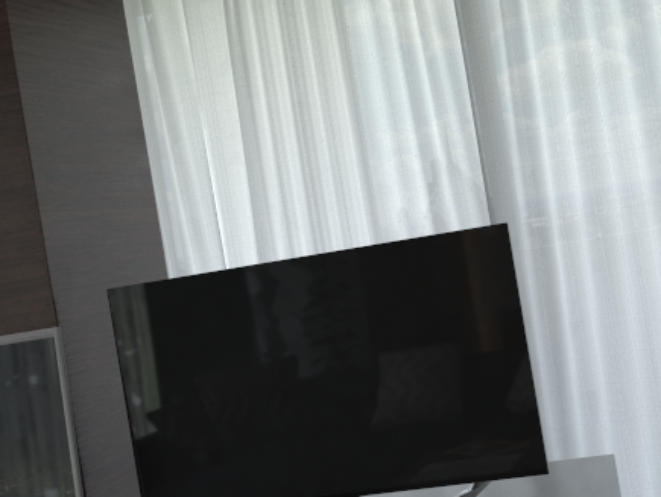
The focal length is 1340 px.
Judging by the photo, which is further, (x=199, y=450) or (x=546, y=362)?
(x=546, y=362)

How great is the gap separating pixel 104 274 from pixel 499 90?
169cm

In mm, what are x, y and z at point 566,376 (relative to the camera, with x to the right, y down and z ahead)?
(881, 477, 4982)

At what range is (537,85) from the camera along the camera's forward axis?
197 inches

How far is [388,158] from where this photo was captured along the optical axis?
17.1 feet

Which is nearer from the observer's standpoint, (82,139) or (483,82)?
(82,139)

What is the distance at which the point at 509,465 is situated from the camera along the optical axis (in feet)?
12.2

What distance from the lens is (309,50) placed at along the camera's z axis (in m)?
5.29

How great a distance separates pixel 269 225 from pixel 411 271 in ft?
5.37

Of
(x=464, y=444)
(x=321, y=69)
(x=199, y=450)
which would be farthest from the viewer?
(x=321, y=69)

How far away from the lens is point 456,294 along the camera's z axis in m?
3.73

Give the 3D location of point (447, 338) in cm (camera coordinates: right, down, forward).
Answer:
(33, 25, 375)

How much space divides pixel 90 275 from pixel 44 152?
409 millimetres

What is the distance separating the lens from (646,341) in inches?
192

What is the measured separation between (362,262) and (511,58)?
57.4 inches

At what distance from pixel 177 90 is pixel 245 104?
0.34 meters

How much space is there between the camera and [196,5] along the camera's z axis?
539cm

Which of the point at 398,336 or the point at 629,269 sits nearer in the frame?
the point at 398,336

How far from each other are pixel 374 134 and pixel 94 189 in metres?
1.30

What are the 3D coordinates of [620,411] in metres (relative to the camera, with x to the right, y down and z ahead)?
(1.07, 0.60, 4.89)

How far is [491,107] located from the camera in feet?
16.4

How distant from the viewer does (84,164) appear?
4251 mm

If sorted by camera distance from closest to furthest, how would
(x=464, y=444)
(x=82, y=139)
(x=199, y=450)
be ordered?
(x=464, y=444)
(x=199, y=450)
(x=82, y=139)
